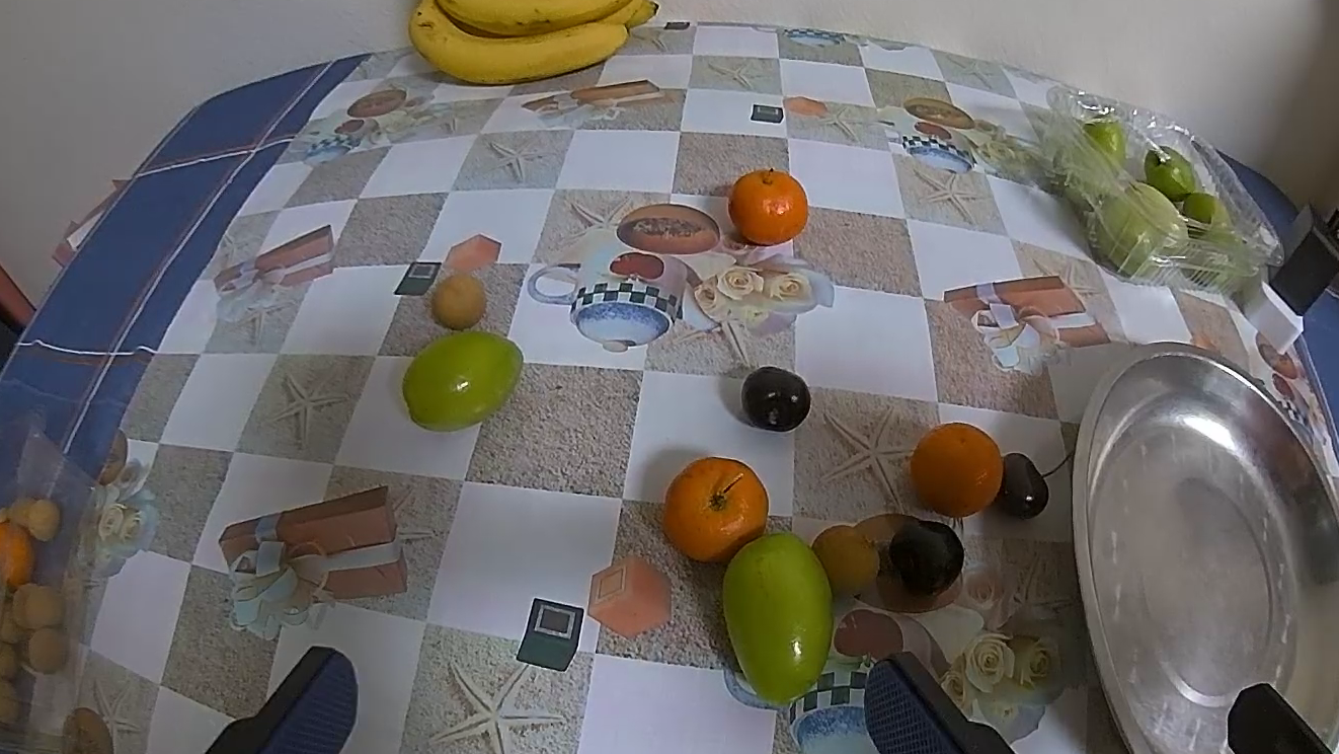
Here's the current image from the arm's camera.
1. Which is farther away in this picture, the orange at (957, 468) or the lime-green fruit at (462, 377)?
The lime-green fruit.
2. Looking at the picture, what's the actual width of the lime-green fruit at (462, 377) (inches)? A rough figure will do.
Roughly 2 in.
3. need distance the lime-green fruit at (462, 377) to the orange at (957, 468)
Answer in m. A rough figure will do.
Roughly 0.19 m.
